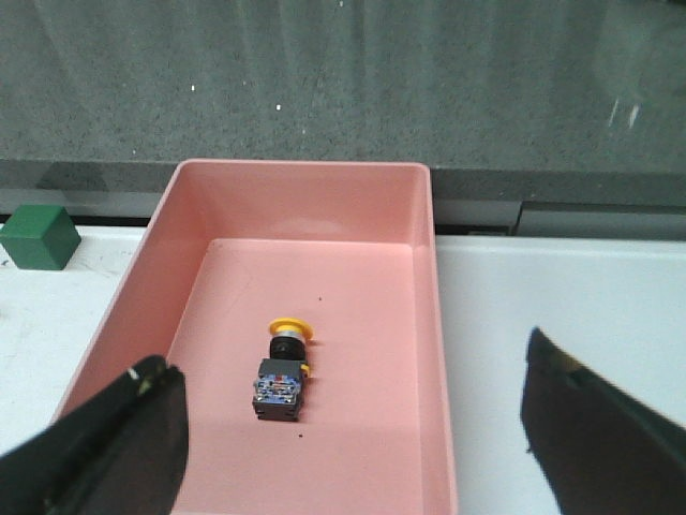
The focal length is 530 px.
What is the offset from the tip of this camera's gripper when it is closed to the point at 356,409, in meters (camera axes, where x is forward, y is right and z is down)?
(0.311, 0.011, 0.101)

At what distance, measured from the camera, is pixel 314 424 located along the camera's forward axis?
1.378ft

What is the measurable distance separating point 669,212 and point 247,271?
0.427 m

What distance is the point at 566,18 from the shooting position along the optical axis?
740mm

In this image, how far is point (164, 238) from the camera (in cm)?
46.2

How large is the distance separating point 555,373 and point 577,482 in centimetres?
1.8

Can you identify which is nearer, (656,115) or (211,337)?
(211,337)

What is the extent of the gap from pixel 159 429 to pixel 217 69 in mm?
623

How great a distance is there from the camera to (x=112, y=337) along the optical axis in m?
0.379

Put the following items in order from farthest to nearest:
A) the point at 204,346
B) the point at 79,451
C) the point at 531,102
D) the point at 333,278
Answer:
the point at 531,102, the point at 333,278, the point at 204,346, the point at 79,451

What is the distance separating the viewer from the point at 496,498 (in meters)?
0.377

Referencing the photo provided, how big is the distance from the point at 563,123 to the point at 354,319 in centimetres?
29.6

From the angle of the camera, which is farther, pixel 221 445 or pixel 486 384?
pixel 486 384

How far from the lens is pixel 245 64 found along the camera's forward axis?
0.668 m

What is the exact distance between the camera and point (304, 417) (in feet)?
1.392

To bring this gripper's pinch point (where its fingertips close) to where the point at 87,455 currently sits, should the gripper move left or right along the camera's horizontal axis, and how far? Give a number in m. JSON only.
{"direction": "left", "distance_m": 0.040}

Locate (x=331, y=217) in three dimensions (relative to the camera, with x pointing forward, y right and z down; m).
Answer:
(0.538, -0.008, -0.028)

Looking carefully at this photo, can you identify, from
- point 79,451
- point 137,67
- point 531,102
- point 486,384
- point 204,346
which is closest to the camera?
point 79,451

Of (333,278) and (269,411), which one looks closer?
(269,411)

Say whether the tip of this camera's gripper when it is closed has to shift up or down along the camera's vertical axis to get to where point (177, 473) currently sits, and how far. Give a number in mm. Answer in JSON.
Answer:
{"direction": "down", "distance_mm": 17}

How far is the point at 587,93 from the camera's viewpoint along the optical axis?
0.589 meters

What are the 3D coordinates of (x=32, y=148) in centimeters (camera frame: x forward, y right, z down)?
(54.4, -31.3, -9.8)

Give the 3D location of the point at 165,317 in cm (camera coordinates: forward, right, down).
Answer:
(46.5, -15.3, 6.3)

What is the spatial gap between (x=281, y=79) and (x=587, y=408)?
1.980ft

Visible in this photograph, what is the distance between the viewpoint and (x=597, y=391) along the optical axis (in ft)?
0.297

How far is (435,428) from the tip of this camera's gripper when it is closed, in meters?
0.239

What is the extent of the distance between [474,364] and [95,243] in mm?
413
